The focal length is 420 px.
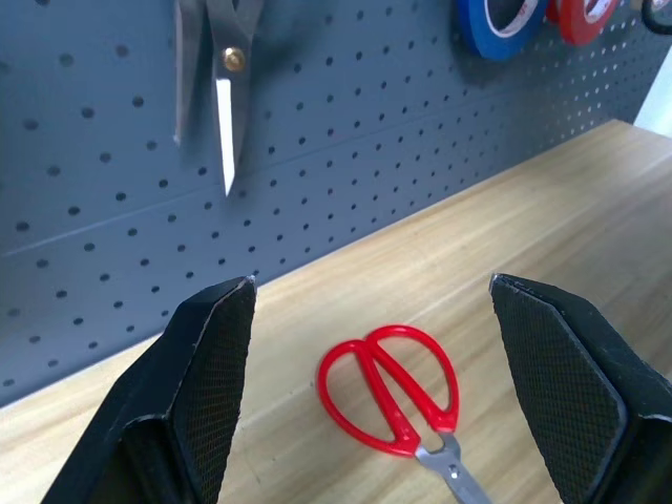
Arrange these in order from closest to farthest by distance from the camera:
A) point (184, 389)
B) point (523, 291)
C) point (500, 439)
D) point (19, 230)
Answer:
point (184, 389)
point (523, 291)
point (19, 230)
point (500, 439)

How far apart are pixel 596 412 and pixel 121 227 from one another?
253 millimetres

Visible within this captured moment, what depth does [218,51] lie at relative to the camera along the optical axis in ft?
0.639

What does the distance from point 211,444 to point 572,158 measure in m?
0.546

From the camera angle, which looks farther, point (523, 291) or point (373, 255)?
point (373, 255)

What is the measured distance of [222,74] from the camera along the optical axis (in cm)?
20.1

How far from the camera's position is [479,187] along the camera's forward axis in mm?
454

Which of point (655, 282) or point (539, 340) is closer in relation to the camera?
point (539, 340)

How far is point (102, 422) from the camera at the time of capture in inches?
2.37

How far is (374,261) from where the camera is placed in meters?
0.361

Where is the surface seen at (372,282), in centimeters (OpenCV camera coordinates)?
(3.0, 2.4, 34.2)

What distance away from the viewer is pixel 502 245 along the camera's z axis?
377 mm

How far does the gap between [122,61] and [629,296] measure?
384mm

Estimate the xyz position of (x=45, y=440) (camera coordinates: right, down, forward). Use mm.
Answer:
(-170, 110, 241)

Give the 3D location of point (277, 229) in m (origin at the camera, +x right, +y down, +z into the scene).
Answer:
(-0.045, -0.019, 0.325)

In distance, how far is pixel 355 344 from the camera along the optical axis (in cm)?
28.9

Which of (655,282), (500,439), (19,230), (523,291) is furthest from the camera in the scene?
(655,282)

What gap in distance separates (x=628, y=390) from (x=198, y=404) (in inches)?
2.60

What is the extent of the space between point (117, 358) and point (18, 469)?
3.19 inches

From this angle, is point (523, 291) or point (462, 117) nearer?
point (523, 291)

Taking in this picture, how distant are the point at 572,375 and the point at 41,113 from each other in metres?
0.233

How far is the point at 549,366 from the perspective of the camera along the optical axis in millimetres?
78

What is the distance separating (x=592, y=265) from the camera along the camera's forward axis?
0.356 metres
